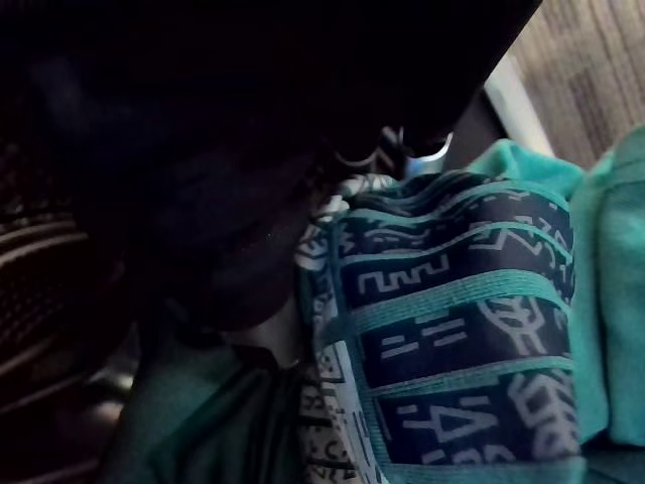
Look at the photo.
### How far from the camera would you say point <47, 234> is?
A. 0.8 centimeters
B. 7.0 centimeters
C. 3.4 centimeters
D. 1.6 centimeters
B. 7.0 centimeters

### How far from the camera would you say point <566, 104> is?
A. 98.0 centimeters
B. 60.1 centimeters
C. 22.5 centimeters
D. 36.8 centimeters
D. 36.8 centimeters

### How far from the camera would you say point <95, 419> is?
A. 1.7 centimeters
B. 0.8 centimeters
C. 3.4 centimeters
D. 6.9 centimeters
D. 6.9 centimeters

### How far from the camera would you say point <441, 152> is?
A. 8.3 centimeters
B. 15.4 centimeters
A. 8.3 centimeters

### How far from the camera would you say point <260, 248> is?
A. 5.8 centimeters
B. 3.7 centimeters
A. 5.8 centimeters

